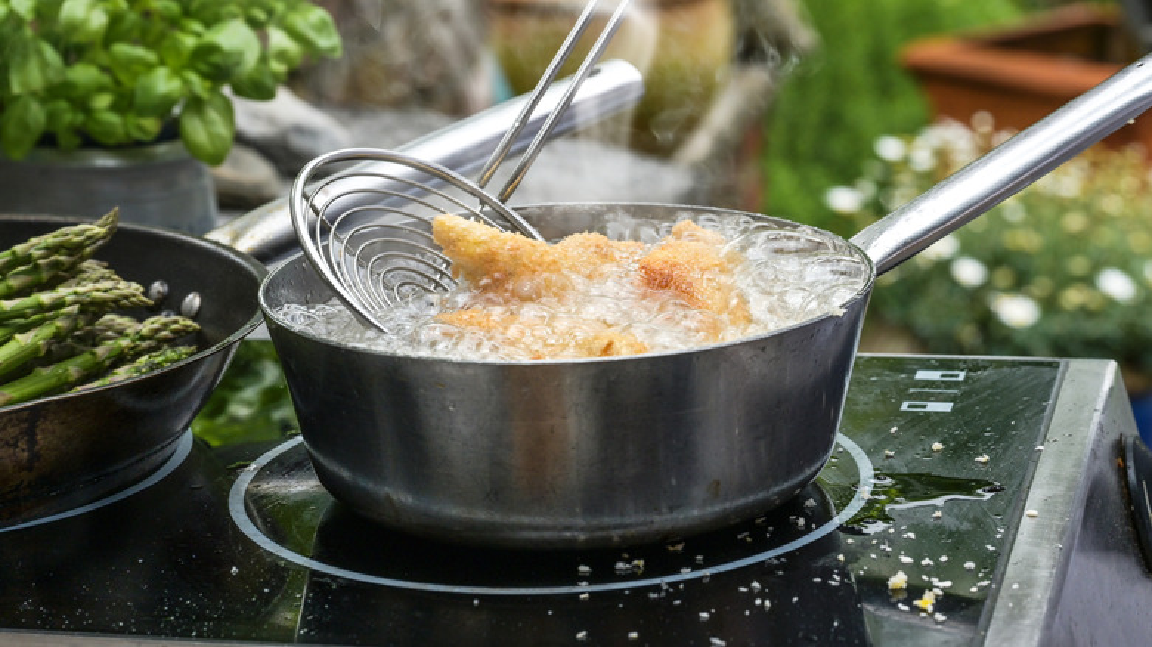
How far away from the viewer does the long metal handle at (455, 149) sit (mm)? The long metal handle at (455, 149) sits about 735 mm away.
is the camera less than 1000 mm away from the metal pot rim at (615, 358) yes
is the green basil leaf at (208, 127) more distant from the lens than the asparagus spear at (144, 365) yes
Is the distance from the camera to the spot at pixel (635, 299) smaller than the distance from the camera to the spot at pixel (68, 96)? yes
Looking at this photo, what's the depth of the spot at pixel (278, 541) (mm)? Roughly 589 mm from the viewpoint.
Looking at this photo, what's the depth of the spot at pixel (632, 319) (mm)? Close to 581 mm.
